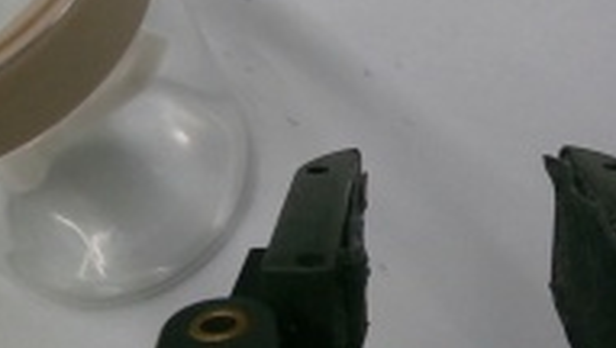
In the real scene, the spot at pixel <443, 204> and the spot at pixel <391, 82> are separated by 44 mm, point to point.
The spot at pixel <391, 82> appears at a camera distance of 209 mm.
The camera is separated from the spot at pixel <369, 91> by 209 mm.
The depth of the spot at pixel <291, 149> is 206 mm.
